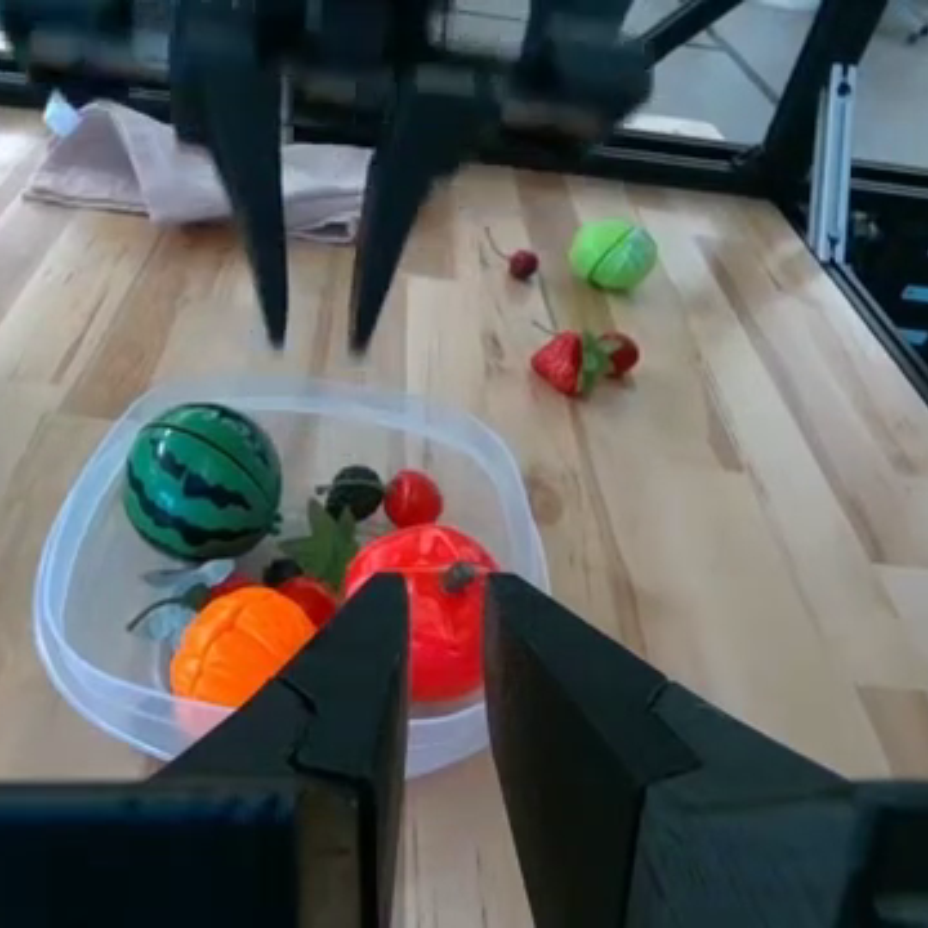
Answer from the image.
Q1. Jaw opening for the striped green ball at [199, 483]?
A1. The real-world width of the striped green ball at [199, 483] is close to 0.059 meters.

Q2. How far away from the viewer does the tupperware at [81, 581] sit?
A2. Seen from the camera, the tupperware at [81, 581] lies at a depth of 0.322 meters.

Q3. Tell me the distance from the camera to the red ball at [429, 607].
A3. The red ball at [429, 607] is at a depth of 0.271 meters.

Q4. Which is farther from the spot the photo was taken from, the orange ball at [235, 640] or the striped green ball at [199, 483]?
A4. Of the orange ball at [235, 640] and the striped green ball at [199, 483], the camera is farther from the striped green ball.

